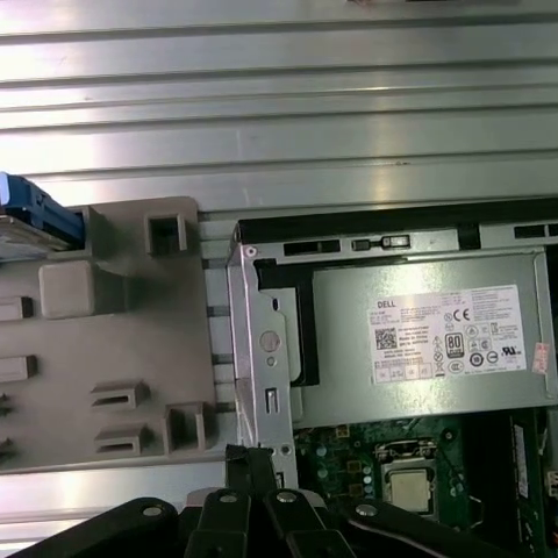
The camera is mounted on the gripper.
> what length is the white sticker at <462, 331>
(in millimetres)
76 mm
